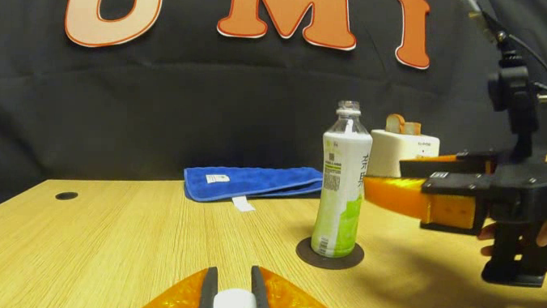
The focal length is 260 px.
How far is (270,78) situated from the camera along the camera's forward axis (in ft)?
1.86

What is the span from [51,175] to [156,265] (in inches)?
19.48

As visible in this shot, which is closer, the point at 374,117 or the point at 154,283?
the point at 154,283

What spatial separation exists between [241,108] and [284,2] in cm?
31.0

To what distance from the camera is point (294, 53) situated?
55.8 cm

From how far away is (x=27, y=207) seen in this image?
12.66 inches

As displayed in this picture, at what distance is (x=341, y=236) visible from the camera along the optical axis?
0.992 ft

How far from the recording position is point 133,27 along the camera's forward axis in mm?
447

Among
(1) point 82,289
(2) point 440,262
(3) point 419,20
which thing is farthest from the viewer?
(3) point 419,20

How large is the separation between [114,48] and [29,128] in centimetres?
32.1

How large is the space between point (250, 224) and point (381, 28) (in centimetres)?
61.2

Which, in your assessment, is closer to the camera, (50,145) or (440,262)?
(440,262)

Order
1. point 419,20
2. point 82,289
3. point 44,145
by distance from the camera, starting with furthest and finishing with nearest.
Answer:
point 419,20 → point 44,145 → point 82,289

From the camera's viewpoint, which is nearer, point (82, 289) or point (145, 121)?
point (82, 289)

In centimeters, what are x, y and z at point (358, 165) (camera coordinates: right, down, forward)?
(9.6, 1.4, 27.9)

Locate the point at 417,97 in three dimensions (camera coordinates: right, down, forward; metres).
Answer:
(0.416, -0.181, 0.644)

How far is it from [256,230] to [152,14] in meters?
0.54

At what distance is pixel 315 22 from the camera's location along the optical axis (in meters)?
0.54

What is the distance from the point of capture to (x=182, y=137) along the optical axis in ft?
1.84

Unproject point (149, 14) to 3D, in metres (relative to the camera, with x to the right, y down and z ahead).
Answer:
(-0.257, -0.356, 0.447)

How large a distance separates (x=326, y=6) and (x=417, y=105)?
0.39 m

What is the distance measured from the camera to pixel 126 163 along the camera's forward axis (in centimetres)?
54.1

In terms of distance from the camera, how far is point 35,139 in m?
0.44
